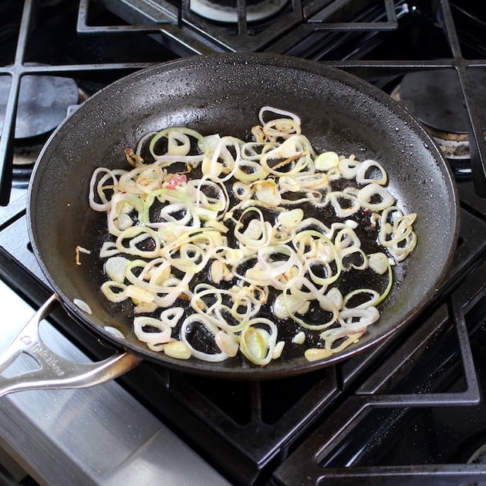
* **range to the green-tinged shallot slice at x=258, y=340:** 63 centimeters
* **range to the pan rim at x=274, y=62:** 74 centimeters
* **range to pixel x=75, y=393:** 62 centimeters
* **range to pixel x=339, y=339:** 63 centimeters
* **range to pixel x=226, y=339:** 62 centimeters
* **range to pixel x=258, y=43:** 77 centimeters
